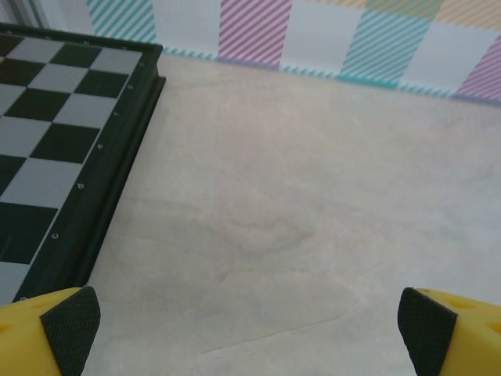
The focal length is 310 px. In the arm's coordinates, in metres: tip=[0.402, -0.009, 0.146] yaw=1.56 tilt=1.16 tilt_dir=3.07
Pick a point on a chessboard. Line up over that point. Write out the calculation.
Chessboard: pixel (47, 133)
Where the gripper would land: below the picture
Gap right in the picture ≈ -0.148 m
Gap up in the picture ≈ 0.156 m
Picture right, in the arm's axes = (cos(yaw), sin(yaw)) = (cos(1.56), sin(1.56)) = (0.011, 1.000)
Picture up, in the arm's axes = (-sin(yaw), cos(yaw)) = (-1.000, 0.011)
Move = gap right × picture right + gap up × picture up = -0.148 × (0.011, 1.000) + 0.156 × (-1.000, 0.011) = (-0.158, -0.146) m
Goal = tip + move = (0.402, -0.009) + (-0.158, -0.146) = (0.244, -0.155) m
Distance to move = √((-0.158)² + (-0.146)²) = 0.215 m
Lined up before the move (within 0.02 m)? 0.215 ≥ 0.02, so no
